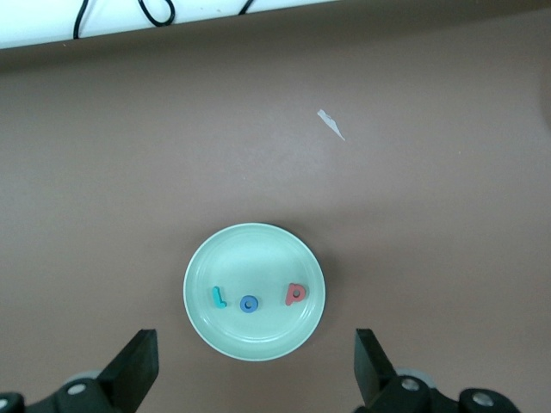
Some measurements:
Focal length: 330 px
- How much more must the gripper move forward for its fingers to be level with the green plate located at (253, 254)? A rough figure will do.
- About 31 centimeters
- Is the green plate located at (253, 254) on the gripper's line, within 2 centimeters? (Y/N)
- N
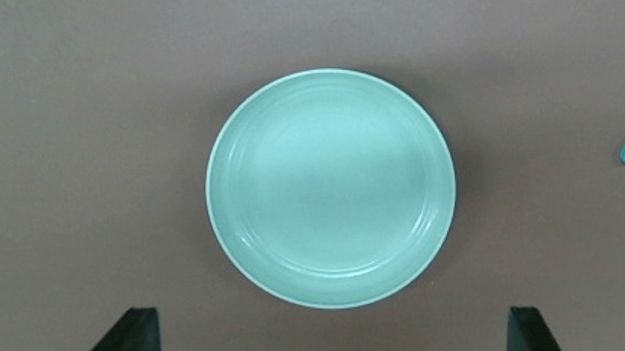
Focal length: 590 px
- How much more must the gripper move forward for its fingers to be level with the green plate located at (332, 187)? A rough figure will do.
- About 32 centimeters
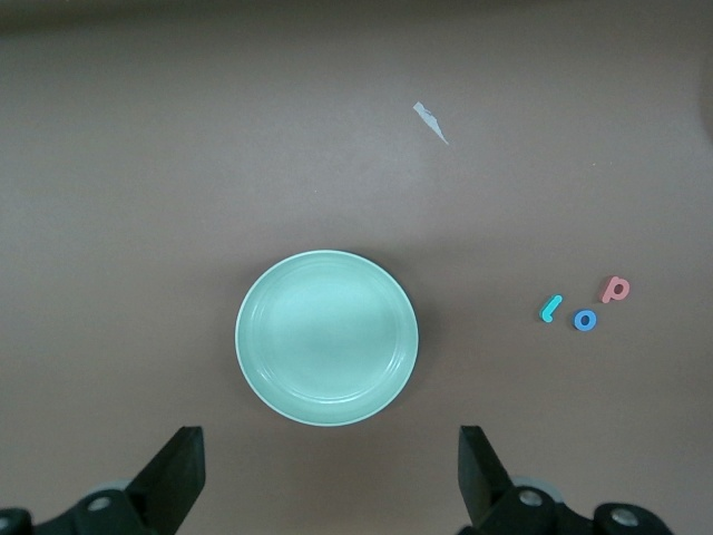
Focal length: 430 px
- How much more must the gripper move forward for its fingers to be level with the empty green plate located at (326, 336)? A rough figure will do.
- About 32 centimeters
